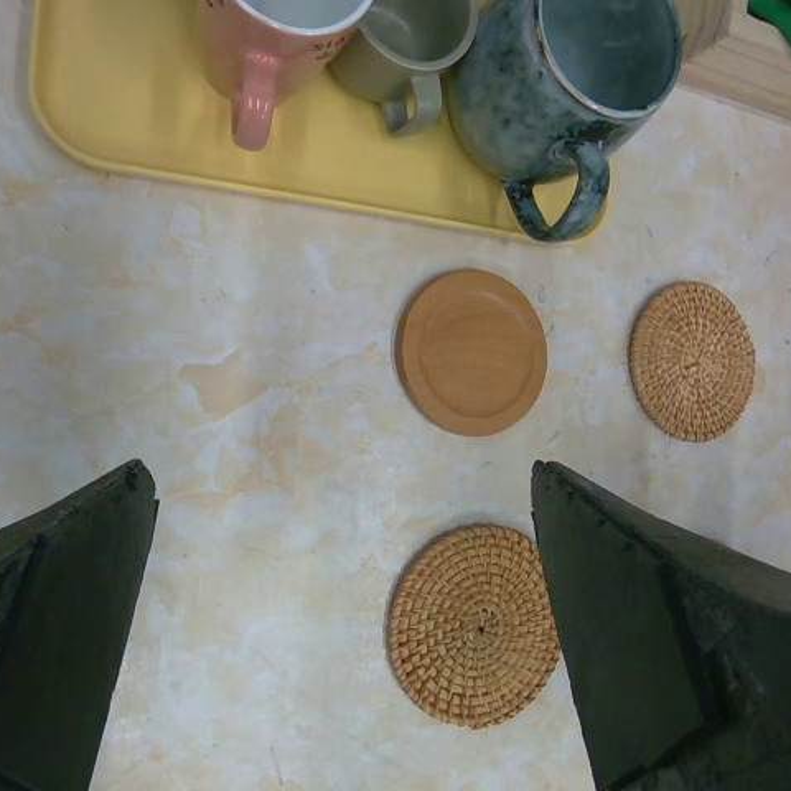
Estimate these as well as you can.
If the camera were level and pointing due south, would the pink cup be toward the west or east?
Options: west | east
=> east
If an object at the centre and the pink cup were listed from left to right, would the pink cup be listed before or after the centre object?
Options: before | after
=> before
